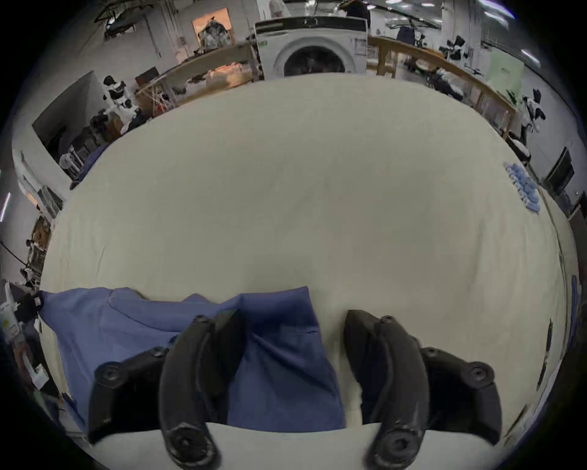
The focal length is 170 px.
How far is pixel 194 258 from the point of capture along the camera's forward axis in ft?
0.473

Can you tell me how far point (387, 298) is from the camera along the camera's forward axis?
0.112 meters

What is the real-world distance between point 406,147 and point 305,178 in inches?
5.92

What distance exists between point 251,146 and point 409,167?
0.655ft

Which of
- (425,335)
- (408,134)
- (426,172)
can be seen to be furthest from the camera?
(408,134)

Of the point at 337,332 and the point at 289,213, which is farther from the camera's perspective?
the point at 289,213

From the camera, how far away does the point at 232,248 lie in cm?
14.4

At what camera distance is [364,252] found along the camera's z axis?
129 millimetres

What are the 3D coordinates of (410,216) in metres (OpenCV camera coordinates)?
(0.108, -0.017, 0.137)

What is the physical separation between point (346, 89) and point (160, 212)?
0.432 m

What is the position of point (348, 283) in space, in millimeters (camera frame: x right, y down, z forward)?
(41, 36, 121)

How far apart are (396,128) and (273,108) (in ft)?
0.704

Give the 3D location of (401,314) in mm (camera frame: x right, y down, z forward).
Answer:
(81, 59, 104)

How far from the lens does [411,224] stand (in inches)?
5.24

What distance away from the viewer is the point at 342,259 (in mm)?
128

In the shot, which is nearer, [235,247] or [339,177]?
[235,247]

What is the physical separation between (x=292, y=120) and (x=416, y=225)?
223 millimetres

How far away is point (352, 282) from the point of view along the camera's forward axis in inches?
4.75

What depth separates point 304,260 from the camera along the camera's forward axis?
0.132 m

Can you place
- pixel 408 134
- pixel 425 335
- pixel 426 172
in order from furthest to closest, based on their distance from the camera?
pixel 408 134
pixel 426 172
pixel 425 335

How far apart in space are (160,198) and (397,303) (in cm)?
28.8

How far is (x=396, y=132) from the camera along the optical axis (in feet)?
0.646
